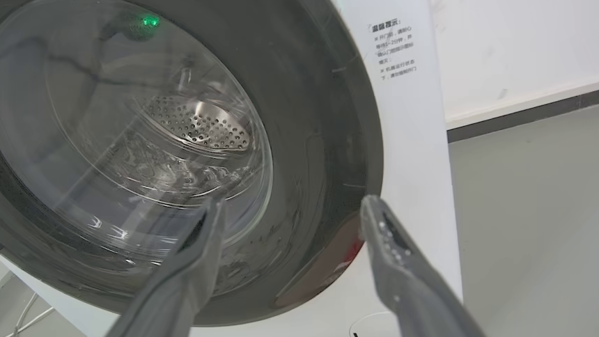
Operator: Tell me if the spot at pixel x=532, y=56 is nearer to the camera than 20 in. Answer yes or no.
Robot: No
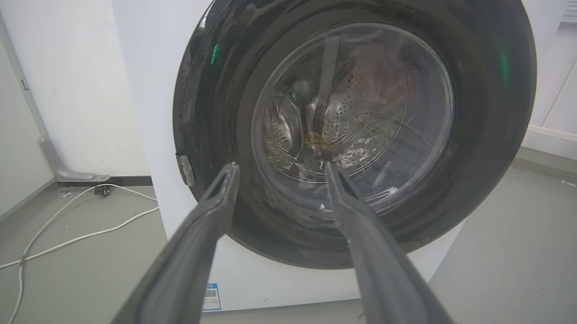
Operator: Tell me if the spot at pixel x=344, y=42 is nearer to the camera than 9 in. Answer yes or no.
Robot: No
